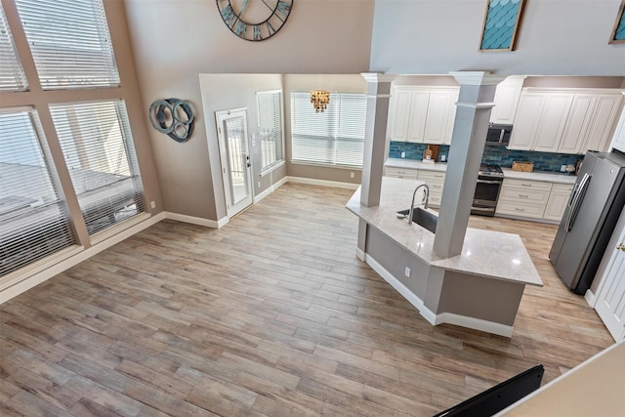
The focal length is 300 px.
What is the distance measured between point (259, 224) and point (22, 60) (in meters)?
3.72

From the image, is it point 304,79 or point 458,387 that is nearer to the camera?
point 458,387

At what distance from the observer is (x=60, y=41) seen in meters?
3.81

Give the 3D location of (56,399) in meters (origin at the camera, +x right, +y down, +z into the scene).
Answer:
(-2.14, 1.60, 2.50)

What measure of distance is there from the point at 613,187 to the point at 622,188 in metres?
0.07

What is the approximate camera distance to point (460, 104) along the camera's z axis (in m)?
2.66

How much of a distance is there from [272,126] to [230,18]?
10.4 feet

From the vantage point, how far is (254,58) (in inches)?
151

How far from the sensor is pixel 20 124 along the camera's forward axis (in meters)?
3.52

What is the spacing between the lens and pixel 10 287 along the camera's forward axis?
3611 millimetres

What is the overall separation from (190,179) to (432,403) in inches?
181

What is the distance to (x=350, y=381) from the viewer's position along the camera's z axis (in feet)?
8.71

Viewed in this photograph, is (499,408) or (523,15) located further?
(523,15)

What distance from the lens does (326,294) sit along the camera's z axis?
372cm

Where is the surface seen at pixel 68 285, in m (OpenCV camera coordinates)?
(-3.13, 0.99, 3.86)

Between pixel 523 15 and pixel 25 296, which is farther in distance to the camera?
pixel 25 296

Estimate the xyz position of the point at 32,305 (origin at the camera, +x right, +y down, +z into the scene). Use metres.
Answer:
(-3.28, 1.13, 3.51)

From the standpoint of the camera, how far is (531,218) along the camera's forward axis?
5.59 m

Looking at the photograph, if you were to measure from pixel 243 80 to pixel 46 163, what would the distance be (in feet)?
10.6

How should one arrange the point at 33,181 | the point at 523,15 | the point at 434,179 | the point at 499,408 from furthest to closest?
the point at 434,179 > the point at 33,181 > the point at 523,15 > the point at 499,408

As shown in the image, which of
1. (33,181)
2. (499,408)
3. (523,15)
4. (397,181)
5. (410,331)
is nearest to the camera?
(499,408)

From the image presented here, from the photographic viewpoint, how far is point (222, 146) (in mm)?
5148

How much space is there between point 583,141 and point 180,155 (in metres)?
6.84
